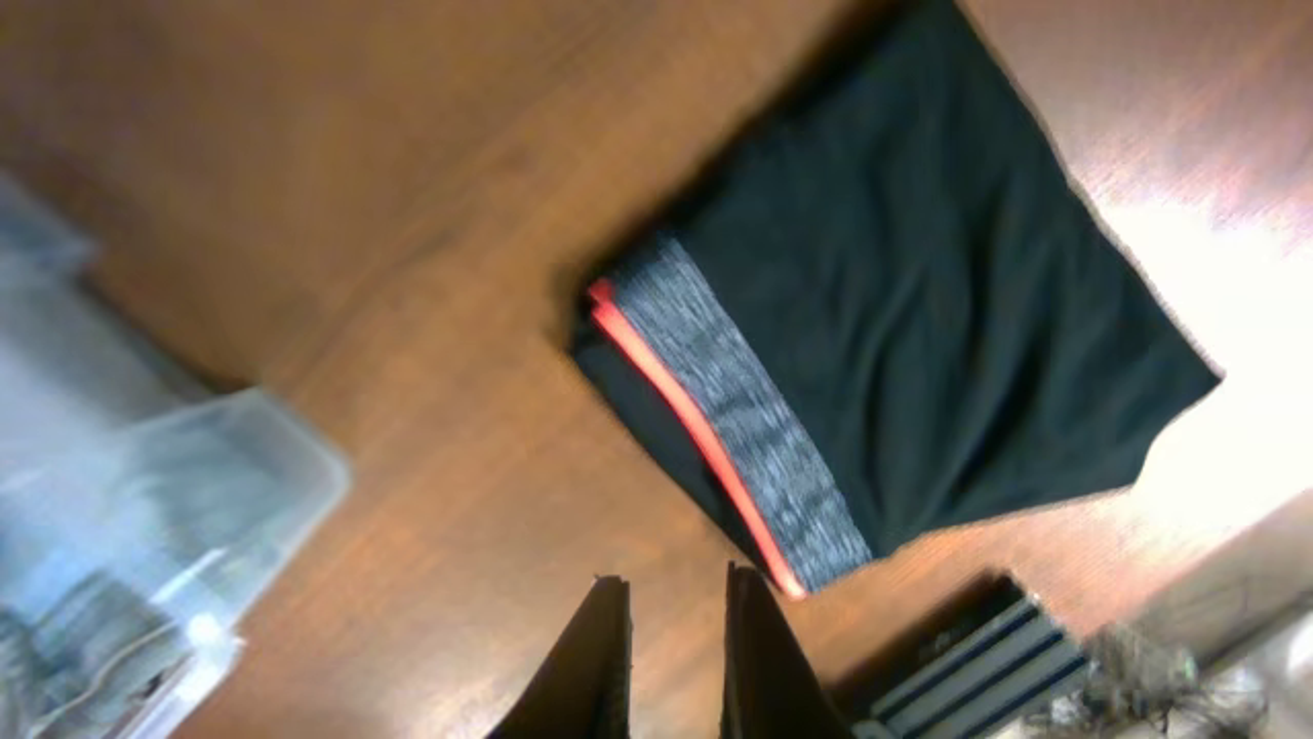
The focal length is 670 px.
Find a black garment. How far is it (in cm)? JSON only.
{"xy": [887, 245], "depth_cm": 27.6}
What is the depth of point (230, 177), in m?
0.309
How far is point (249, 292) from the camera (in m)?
0.324
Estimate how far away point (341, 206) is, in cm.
31.0
